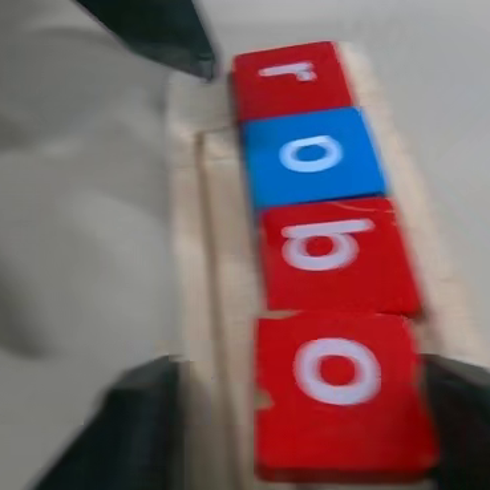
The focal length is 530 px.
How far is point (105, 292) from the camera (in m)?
0.125
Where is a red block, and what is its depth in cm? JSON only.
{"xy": [340, 417], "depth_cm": 9.3}
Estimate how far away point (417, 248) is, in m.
0.117
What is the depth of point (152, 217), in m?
0.136
